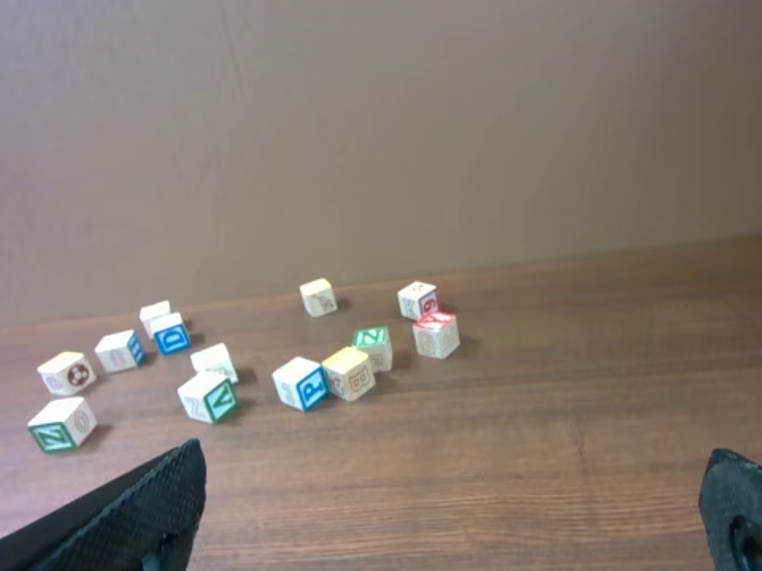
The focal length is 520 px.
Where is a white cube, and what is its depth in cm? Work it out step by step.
Position in the image: (297, 378)
Edges: (282, 364), (318, 400)
Size in pixels = sqrt((318 - 282)^2 + (400 - 364)^2) = 51 px
Real size ≈ 4.3 cm
Depth = focal length * real size / size in pixels = 520 * 4.3 / 51 = 43.8 cm
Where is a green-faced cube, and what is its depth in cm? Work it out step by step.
Position in the image: (207, 394)
Edges: (197, 374), (221, 421)
Size in pixels = sqrt((221 - 197)^2 + (421 - 374)^2) = 53 px
Real size ≈ 4.5 cm
Depth = focal length * real size / size in pixels = 520 * 4.5 / 53 = 44.2 cm
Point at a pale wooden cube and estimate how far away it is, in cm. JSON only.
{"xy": [62, 425], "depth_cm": 41.2}
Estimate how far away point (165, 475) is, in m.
0.08
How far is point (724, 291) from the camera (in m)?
0.51
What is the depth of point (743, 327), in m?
0.45
